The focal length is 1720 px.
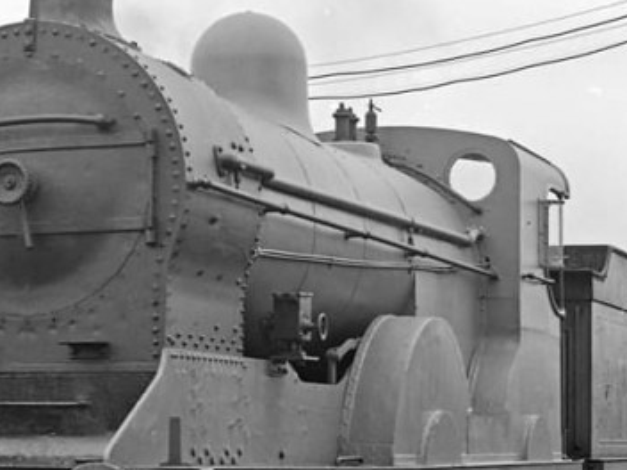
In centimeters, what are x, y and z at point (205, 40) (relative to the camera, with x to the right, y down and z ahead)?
(-66, -120, 1064)

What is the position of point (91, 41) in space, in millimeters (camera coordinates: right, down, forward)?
(-1070, -932, 8321)

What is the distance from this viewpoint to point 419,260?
37.3 feet

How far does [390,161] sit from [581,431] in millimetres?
3429

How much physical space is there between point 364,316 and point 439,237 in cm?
146

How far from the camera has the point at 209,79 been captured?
10.5 m

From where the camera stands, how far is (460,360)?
11169 millimetres

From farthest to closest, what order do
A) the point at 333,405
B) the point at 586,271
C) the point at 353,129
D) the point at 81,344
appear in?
1. the point at 586,271
2. the point at 353,129
3. the point at 333,405
4. the point at 81,344

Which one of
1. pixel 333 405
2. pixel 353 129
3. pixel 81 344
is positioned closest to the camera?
pixel 81 344

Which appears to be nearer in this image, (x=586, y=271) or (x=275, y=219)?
(x=275, y=219)

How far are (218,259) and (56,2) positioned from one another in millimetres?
1513

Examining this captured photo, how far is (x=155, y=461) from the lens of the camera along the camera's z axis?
7850mm

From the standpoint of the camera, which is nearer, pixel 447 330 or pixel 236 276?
pixel 236 276

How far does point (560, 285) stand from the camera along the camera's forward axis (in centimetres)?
1415

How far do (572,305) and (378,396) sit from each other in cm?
525

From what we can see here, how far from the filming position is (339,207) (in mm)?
10104

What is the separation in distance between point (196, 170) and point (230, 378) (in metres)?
1.11

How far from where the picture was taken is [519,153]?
41.6ft

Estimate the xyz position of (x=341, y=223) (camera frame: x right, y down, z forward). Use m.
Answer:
(0.16, -0.07, 10.17)

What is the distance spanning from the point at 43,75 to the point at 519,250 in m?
5.14

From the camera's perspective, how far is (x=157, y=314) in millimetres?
8134

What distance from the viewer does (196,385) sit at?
8.25 m

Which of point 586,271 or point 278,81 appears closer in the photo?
point 278,81
